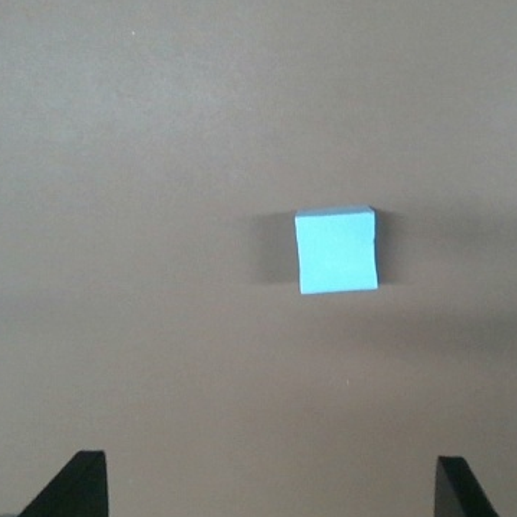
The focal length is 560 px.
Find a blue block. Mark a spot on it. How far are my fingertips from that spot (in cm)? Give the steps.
Where the fingertips would meet: at (271, 487), depth ≈ 16.4 cm
Blue block: at (336, 238), depth ≈ 42.9 cm
Forward = object depth - fingertip depth = 42.9 - 16.4 = 26.5 cm
Right of the fingertips ≈ 3.3 cm
Down from the fingertips ≈ -9.2 cm
Distance = sqrt(forward^2 + right^2 + down^2) = sqrt(26.5^2 + 3.3^2 + (-9.2)^2) = 28.2 cm
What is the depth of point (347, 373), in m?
0.510
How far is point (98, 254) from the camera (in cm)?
49.2
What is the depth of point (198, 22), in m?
0.451
